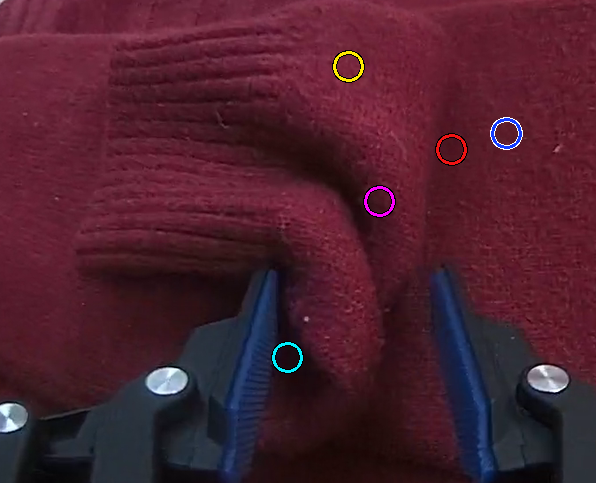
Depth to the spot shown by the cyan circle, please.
The distance from the camera to the spot shown by the cyan circle is 5.0 inches.
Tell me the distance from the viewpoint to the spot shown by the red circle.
The depth at the spot shown by the red circle is 5.5 inches.
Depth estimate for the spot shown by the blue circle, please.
The z-distance from the camera to the spot shown by the blue circle is 5.3 inches.
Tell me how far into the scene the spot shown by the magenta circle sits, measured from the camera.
The estimated depth of the spot shown by the magenta circle from the camera is 5.0 inches.
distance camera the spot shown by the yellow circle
The distance between the camera and the spot shown by the yellow circle comes out to 5.2 inches.
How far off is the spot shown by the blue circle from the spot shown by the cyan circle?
The straight-line distance between the spot shown by the cyan circle and the spot shown by the blue circle is 3.2 inches.
